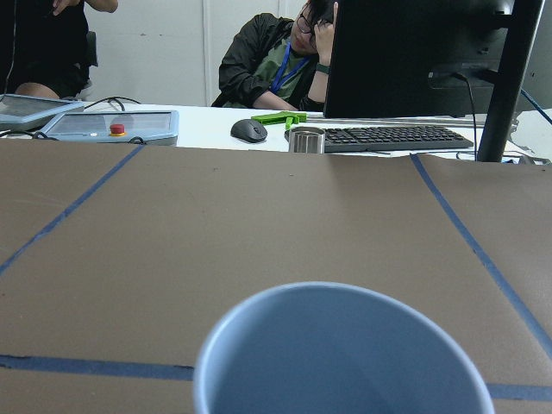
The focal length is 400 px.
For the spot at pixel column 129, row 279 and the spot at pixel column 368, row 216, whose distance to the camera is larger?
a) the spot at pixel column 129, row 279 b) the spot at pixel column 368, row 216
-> b
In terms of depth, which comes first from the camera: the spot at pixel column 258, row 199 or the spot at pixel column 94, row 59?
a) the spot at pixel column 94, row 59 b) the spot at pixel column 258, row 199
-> b
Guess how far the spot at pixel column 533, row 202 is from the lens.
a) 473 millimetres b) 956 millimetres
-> a
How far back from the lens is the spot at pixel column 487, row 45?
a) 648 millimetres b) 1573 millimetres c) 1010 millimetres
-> a
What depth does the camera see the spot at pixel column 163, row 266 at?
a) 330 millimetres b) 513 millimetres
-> a
